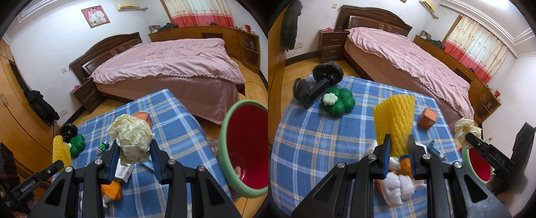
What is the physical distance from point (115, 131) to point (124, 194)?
0.522ft

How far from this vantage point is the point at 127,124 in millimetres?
114

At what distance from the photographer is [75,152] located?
31.1 centimetres

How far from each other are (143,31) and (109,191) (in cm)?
362.3

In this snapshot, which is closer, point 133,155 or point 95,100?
point 133,155

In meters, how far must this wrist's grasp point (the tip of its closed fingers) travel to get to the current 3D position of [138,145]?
0.03

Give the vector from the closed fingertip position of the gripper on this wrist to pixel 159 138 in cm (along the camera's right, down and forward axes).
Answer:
(6.0, 1.7, 11.4)

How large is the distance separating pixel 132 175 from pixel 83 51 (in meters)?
2.26

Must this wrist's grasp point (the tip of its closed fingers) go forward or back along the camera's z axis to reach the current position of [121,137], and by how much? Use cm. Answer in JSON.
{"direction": "back", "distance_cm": 2.4}

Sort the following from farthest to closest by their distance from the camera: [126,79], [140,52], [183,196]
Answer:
[140,52] → [126,79] → [183,196]

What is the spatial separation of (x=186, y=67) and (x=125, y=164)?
720 mm

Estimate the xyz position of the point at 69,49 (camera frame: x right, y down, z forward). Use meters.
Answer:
(-1.264, -1.305, 1.395)

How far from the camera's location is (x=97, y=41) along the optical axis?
169.4 centimetres

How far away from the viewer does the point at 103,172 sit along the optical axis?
69mm

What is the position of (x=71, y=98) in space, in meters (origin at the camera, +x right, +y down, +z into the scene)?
(-1.240, -0.370, 1.720)

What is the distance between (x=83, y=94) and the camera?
5.128ft

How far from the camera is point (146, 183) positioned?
0.583ft

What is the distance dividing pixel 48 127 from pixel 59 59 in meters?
1.27

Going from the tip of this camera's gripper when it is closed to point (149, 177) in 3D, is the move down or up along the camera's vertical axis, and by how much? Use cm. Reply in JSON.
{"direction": "down", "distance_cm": 9.0}

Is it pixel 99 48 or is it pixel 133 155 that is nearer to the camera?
pixel 133 155

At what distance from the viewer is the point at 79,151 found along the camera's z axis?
32.8cm

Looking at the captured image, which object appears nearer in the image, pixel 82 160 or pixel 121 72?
pixel 82 160

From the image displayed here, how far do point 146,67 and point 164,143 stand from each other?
80.5cm

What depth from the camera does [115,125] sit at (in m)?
0.13

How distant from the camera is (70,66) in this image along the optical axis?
152.0 centimetres

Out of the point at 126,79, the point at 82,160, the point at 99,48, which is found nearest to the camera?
the point at 82,160

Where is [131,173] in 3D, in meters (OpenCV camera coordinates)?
(-0.008, 0.125, 0.201)
